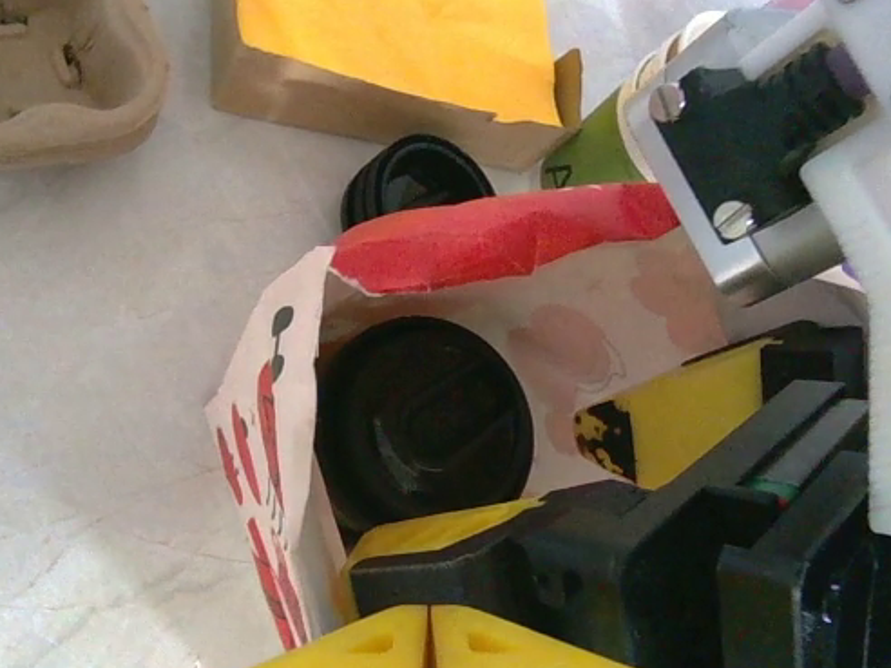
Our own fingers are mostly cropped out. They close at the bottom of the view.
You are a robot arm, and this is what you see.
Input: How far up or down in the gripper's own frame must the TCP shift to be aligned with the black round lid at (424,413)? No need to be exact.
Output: 5 cm down
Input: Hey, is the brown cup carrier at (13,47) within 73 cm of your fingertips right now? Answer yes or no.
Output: yes
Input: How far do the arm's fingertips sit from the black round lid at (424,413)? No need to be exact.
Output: 16 cm
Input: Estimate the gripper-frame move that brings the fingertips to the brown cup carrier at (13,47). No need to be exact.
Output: 19 cm to the left; 7 cm up; 28 cm forward
